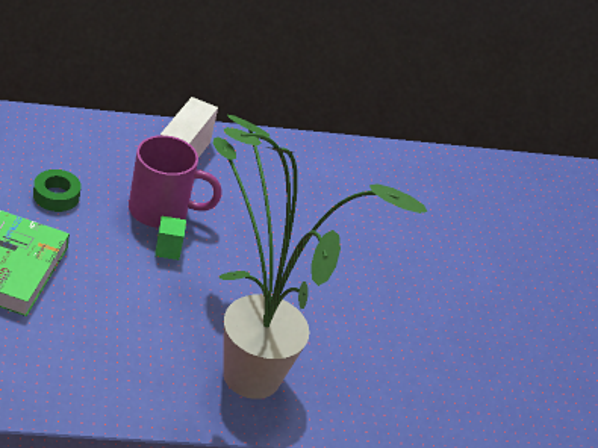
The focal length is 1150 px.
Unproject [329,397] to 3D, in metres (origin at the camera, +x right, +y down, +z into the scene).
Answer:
(0.033, 0.188, 1.255)

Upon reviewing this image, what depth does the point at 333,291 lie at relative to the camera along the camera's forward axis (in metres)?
1.381

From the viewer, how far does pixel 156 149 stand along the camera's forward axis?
140.1 centimetres

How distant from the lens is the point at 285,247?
1119 mm

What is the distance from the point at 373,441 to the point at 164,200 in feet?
1.242

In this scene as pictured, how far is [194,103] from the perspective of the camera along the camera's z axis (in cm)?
150.0

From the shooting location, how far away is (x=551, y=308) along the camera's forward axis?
4.740ft

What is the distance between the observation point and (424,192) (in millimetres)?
1560

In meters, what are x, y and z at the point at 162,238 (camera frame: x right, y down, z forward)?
(-0.159, 0.017, 1.339)

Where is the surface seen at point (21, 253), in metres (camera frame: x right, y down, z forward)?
(-0.312, 0.033, 1.278)

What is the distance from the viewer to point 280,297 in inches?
45.64

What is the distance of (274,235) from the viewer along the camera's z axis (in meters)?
1.432

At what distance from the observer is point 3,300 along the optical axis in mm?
1237
